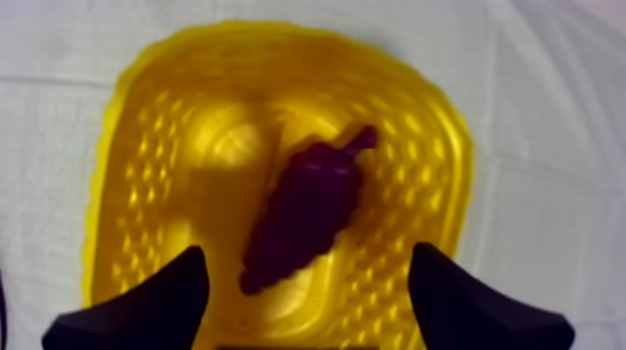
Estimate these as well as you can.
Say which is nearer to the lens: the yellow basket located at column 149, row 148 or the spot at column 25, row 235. the yellow basket located at column 149, row 148
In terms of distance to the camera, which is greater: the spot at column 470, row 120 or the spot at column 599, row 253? the spot at column 599, row 253
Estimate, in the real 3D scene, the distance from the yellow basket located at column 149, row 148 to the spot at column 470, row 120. about 241 millimetres
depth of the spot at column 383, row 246 about 229 millimetres
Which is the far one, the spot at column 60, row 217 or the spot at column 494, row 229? the spot at column 494, row 229
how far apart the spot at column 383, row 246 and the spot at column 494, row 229 about 129 millimetres
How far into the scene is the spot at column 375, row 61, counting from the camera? about 163 millimetres
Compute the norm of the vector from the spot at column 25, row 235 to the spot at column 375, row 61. about 290 millimetres
